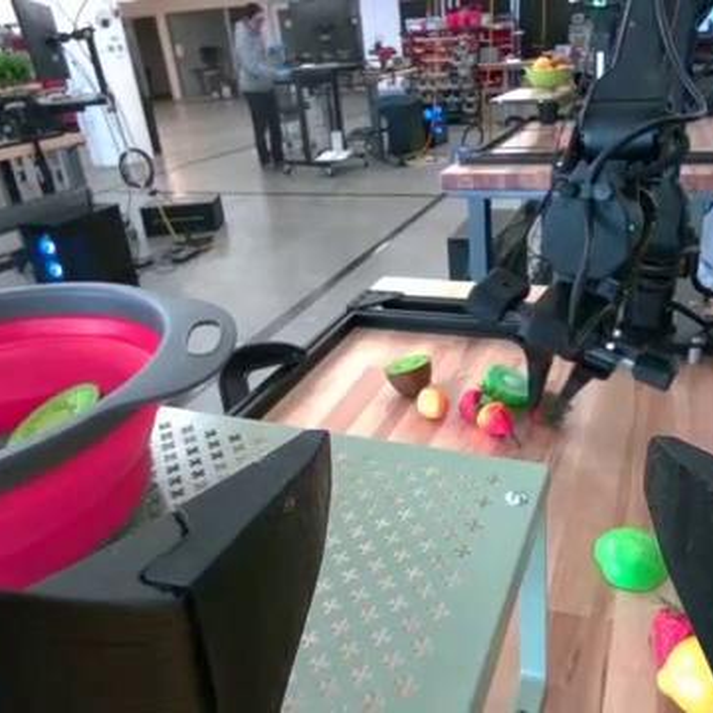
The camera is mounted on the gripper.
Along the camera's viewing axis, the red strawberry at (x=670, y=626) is 36.8 centimetres out.
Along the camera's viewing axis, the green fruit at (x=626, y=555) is 42.9 centimetres out.
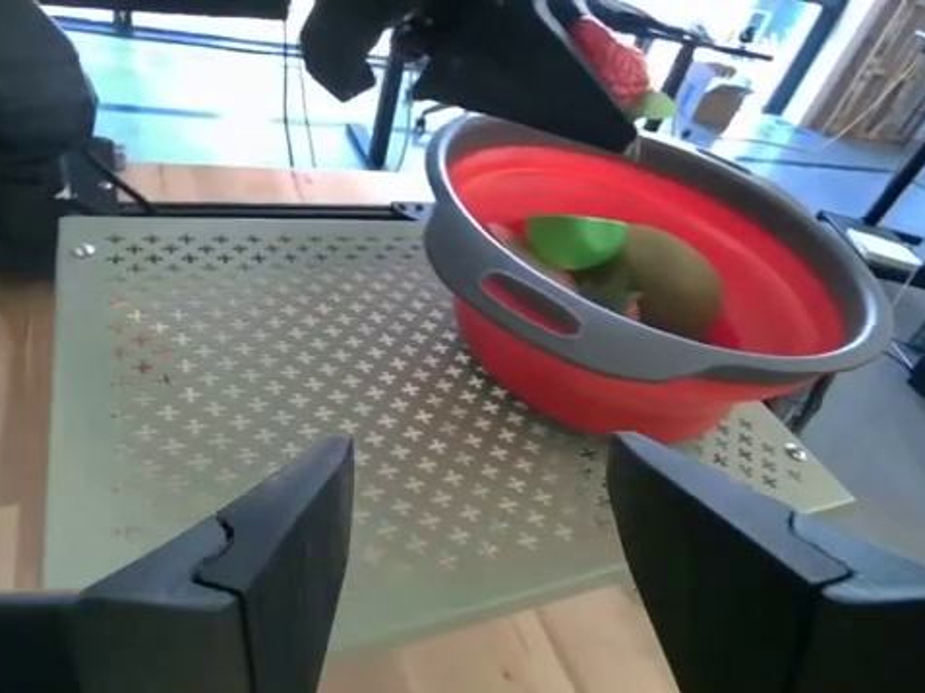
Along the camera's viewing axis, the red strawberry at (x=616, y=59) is 23.4 centimetres out.
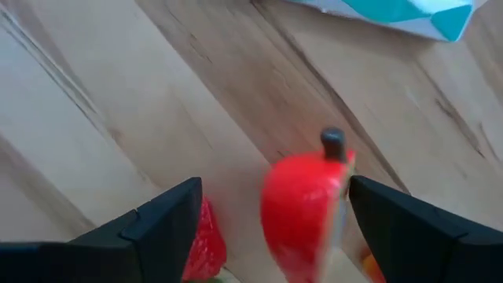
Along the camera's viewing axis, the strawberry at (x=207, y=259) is 11.0 centimetres out.
